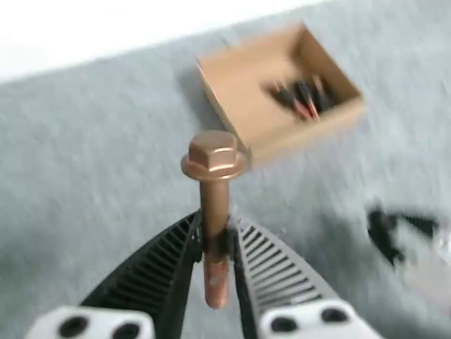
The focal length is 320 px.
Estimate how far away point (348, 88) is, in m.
0.394
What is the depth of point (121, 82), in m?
0.459
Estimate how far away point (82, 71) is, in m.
0.473
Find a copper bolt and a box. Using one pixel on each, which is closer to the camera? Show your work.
Copper bolt: pixel (213, 162), depth ≈ 10.0 cm
Box: pixel (289, 54), depth ≈ 46.0 cm
Depths: 10.0 < 46.0
Closer: copper bolt
